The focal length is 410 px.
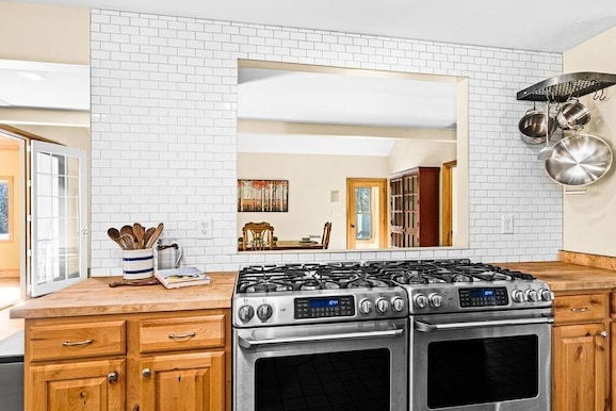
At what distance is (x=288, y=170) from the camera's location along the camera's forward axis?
768cm

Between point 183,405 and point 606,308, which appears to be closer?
point 183,405

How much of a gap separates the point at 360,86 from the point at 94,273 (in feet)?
10.1

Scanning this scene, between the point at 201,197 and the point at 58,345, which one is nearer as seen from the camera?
the point at 58,345

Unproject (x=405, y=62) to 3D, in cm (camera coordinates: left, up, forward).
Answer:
(-62, 91, 260)

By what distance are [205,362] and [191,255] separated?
2.62ft

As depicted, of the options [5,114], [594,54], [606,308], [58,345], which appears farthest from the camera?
[5,114]

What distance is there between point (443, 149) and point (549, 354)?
4600mm

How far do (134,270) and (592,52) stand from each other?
2.97m

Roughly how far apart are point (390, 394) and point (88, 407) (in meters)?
1.22

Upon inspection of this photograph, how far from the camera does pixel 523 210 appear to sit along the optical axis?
2718 mm

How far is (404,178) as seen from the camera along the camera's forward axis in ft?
22.7

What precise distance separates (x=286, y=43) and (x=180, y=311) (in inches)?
65.3

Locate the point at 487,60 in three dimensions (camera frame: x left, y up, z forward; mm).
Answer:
(-1189, 962, 2696)

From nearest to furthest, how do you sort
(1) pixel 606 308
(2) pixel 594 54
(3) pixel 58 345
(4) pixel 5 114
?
(3) pixel 58 345 < (1) pixel 606 308 < (2) pixel 594 54 < (4) pixel 5 114

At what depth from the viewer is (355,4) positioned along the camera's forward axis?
2193 mm

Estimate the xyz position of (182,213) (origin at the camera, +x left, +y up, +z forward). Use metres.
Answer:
(0.71, -0.05, 2.34)

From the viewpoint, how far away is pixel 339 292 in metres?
1.74

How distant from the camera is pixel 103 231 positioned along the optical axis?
7.42 feet

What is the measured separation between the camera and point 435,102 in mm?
4749

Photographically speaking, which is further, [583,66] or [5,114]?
[5,114]

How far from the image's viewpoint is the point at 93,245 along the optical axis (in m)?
2.26

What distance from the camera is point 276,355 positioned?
1.66 m
